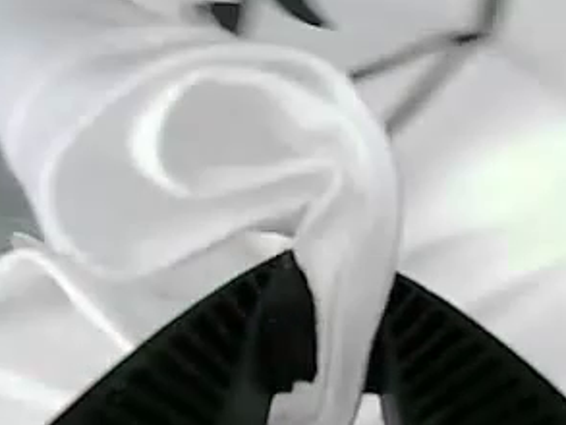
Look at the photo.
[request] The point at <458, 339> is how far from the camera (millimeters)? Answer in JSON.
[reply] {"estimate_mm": 110}
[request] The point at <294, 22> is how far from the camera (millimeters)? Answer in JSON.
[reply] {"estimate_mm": 189}
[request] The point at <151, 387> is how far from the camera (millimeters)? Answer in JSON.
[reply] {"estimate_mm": 103}
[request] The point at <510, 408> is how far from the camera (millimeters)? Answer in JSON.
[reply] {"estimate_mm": 97}
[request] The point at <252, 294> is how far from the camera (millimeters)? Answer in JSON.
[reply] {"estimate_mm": 124}
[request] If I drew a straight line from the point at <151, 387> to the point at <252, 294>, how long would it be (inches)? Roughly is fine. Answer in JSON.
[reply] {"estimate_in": 1}
